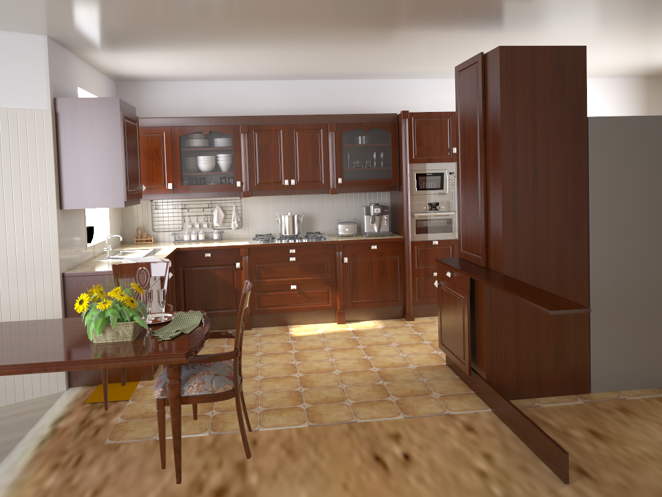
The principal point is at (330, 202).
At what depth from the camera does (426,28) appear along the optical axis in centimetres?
402

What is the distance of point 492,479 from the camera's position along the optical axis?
8.77 ft

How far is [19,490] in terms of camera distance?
2706 mm

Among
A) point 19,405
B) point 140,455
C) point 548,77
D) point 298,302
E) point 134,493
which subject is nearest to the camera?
point 134,493

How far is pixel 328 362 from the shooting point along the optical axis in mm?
4393

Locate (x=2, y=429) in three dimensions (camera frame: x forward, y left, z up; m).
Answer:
(3.40, 1.95, -1.35)

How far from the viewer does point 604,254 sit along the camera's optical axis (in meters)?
3.61

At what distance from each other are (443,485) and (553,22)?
10.0 feet

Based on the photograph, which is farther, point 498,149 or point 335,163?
point 335,163

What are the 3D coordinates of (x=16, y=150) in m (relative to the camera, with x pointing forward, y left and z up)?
(3.78, 2.08, 0.35)

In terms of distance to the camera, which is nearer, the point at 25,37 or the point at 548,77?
the point at 548,77

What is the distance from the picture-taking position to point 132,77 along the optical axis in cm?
553

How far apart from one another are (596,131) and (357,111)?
2.91m

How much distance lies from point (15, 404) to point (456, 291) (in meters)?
3.01

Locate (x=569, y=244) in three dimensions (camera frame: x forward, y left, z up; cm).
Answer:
(357, -149, -26)

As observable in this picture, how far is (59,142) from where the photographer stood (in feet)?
13.1

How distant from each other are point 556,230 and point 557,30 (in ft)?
5.20

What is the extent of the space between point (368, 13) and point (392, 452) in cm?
256

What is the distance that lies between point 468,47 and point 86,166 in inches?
121

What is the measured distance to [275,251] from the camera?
5446 mm

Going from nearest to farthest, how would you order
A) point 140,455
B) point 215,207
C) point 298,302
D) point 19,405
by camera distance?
1. point 140,455
2. point 19,405
3. point 298,302
4. point 215,207

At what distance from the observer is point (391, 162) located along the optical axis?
568cm

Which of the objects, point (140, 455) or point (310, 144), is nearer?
point (140, 455)
